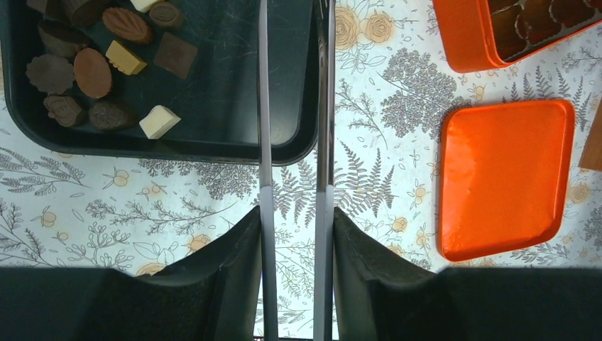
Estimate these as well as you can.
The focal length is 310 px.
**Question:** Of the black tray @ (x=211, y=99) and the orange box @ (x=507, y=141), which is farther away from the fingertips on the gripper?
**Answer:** The orange box.

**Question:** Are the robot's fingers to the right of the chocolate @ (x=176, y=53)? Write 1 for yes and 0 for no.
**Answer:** 1

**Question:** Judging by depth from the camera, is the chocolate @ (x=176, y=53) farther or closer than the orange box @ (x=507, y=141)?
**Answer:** Closer.

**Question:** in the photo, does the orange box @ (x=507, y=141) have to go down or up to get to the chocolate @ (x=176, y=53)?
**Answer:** Up.

